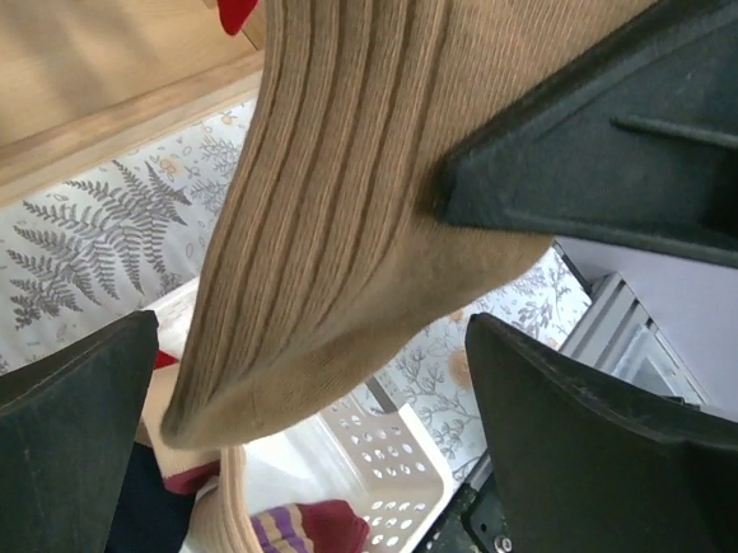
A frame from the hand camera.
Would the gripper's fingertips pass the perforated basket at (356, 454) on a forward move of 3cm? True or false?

false

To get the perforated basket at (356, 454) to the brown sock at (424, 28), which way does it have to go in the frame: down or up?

up

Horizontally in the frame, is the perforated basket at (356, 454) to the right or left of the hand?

right

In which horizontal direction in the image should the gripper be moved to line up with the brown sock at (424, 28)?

right

